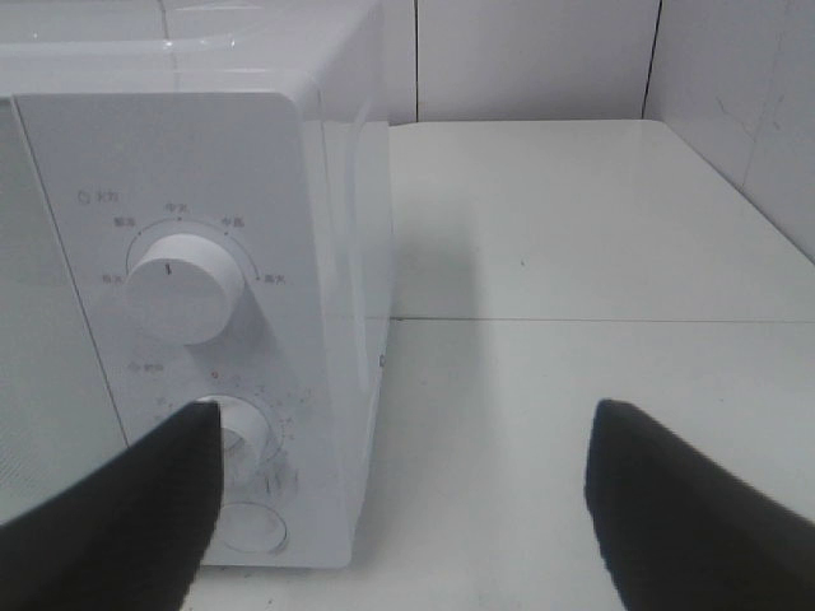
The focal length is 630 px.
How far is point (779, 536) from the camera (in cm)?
7.5
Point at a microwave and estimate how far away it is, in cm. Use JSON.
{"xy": [196, 187], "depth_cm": 21.7}
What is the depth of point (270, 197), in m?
0.218
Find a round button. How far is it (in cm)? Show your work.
Position in the image: (185, 285)
Edges: (159, 338), (208, 240)
Apparent size = sqrt((208 - 159)^2 + (338 - 240)^2) = 110 px
True size: about 4.0 cm
Depth = focal length * true size / apparent size = 630 * 4.0 / 110 = 22.9 cm
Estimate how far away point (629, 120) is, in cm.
105.1
